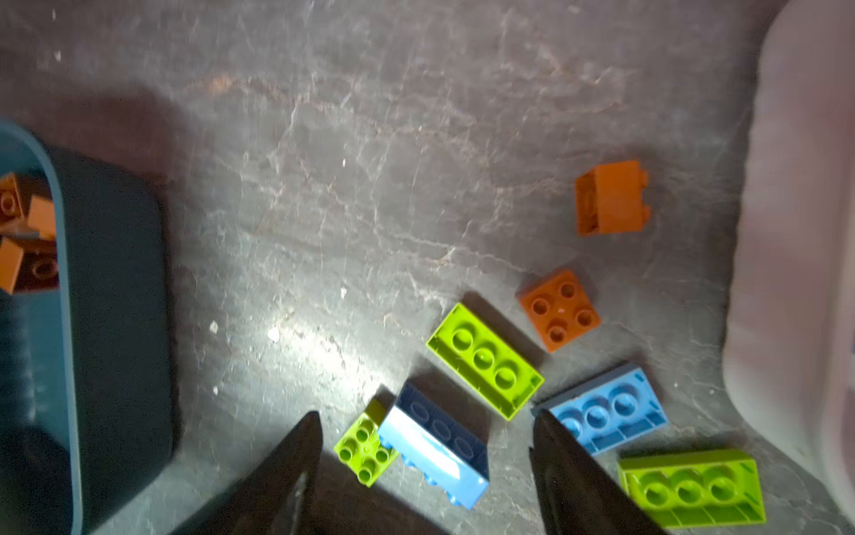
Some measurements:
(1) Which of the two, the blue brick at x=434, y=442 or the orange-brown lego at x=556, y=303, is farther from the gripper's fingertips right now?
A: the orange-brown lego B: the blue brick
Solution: A
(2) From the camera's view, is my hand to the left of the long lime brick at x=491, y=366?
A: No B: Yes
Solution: B
